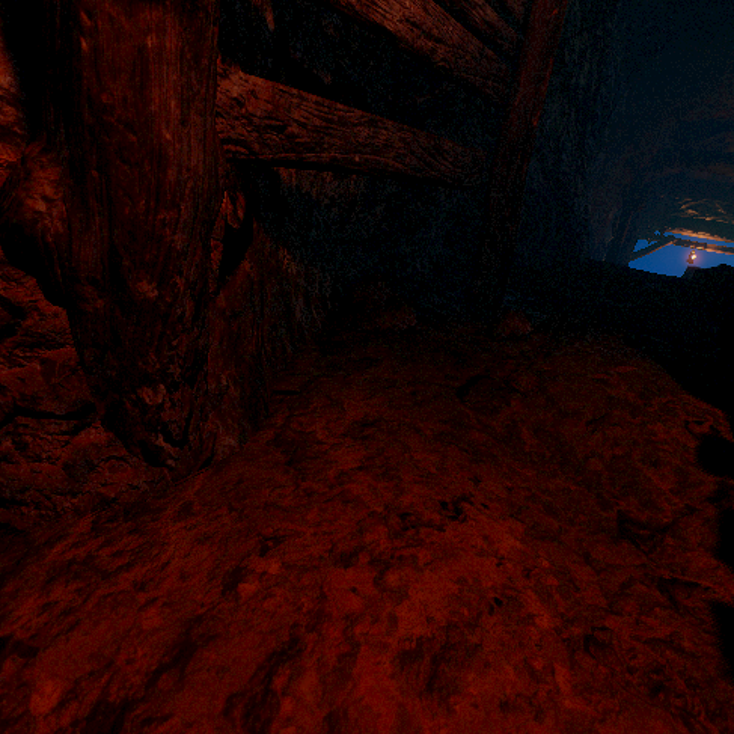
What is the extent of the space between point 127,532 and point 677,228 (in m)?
16.7

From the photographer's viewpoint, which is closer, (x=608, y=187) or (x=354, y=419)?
(x=354, y=419)

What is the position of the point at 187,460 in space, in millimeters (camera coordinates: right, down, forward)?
(-434, 221, 1218)

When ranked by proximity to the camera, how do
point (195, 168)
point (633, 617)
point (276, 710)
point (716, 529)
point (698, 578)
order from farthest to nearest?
1. point (716, 529)
2. point (698, 578)
3. point (633, 617)
4. point (195, 168)
5. point (276, 710)

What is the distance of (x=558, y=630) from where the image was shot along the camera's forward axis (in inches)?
39.5

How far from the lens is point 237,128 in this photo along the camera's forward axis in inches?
54.3

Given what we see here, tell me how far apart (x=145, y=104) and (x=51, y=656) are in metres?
0.90

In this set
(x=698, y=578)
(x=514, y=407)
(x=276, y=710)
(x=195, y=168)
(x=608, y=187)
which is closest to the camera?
(x=276, y=710)

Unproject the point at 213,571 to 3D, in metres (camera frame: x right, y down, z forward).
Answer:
(-0.29, 0.38, 0.95)

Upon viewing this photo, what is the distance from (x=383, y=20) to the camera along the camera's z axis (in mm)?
1761

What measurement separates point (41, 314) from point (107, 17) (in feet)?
1.82

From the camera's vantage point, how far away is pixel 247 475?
1.25m

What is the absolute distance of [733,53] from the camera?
7.09 meters

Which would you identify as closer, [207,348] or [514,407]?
[207,348]

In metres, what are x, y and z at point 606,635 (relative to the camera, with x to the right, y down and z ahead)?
(0.50, 0.55, 1.03)

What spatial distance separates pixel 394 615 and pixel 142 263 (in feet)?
2.69

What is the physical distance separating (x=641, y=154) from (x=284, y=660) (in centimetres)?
1154

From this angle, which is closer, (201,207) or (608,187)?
(201,207)

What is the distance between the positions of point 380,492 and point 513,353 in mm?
1421

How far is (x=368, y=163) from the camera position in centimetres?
196

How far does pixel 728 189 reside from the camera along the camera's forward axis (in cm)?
1081

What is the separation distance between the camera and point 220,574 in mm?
946

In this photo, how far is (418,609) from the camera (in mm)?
974
